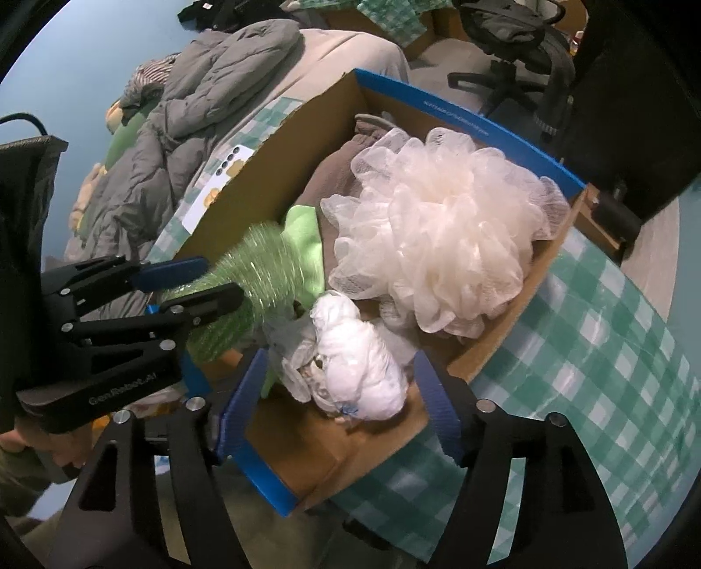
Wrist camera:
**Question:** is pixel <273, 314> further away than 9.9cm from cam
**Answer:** Yes

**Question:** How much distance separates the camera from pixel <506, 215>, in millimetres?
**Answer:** About 130mm

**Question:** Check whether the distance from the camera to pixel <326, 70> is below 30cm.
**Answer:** No

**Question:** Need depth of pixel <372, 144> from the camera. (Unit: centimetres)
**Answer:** About 23.3cm

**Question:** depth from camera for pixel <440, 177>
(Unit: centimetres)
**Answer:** About 13.8cm

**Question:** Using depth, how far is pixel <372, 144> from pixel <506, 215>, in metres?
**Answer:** About 0.154m

